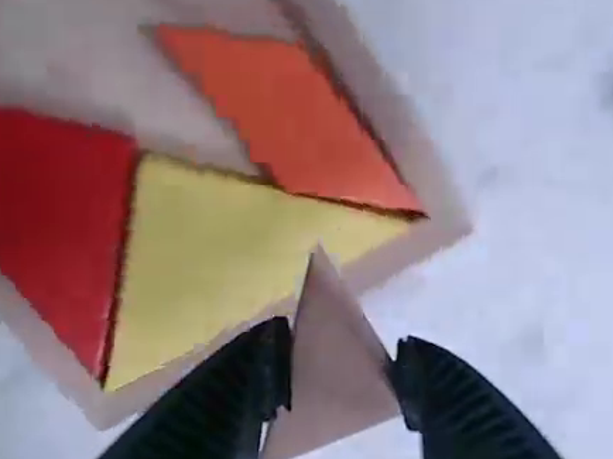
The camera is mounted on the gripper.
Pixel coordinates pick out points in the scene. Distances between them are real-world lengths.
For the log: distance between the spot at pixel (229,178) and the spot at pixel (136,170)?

23mm

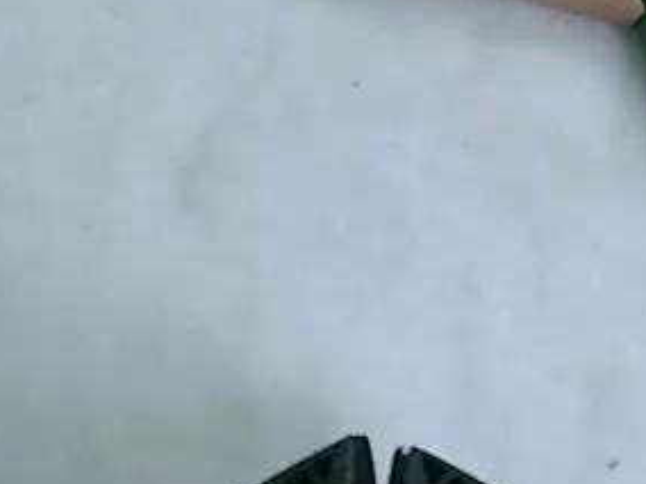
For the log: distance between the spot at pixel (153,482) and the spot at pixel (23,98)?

52mm

